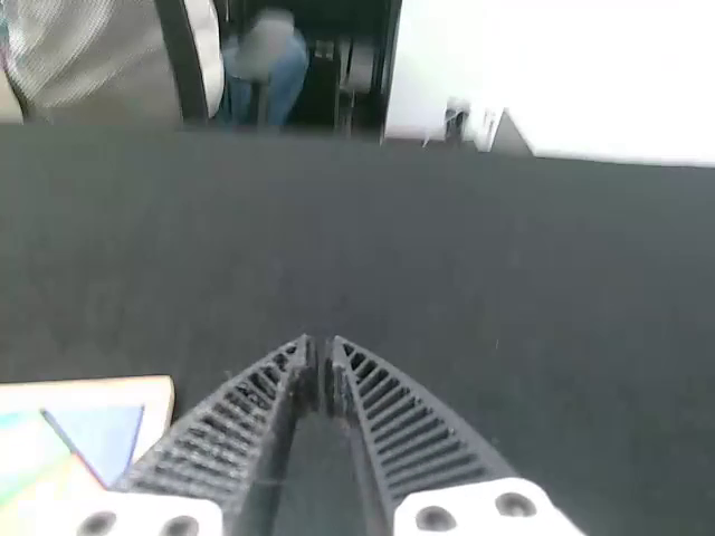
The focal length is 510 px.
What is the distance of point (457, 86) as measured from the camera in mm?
1411

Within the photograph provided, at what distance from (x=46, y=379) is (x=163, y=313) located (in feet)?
0.202

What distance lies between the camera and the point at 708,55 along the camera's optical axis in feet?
4.060

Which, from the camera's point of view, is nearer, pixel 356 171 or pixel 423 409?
pixel 423 409

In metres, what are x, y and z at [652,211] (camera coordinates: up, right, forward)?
(0.034, 0.211, 0.356)

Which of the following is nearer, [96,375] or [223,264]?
[96,375]

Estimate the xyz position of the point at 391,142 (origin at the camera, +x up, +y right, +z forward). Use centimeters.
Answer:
(9.3, 3.2, 40.1)

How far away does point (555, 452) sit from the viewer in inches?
9.12

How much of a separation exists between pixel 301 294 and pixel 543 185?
0.201 m

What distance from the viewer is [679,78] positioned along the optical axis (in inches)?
50.56

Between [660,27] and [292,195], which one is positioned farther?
[660,27]

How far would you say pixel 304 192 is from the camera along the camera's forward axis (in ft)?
1.162

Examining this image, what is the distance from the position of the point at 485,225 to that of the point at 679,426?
0.156 m

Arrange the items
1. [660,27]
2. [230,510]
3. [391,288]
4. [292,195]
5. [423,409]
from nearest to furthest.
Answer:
[230,510], [423,409], [391,288], [292,195], [660,27]

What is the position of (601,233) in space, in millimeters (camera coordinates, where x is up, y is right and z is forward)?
(18, 166, 338)

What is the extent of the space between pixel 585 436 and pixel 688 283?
0.138 m

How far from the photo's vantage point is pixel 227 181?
0.360 metres

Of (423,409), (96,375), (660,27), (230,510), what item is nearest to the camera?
(230,510)

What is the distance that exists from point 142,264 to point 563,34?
1.312m

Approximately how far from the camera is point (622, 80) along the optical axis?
4.319ft

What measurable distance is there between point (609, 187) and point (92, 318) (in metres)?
0.353

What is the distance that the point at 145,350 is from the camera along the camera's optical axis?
0.260m

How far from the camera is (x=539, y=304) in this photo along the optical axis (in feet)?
0.961
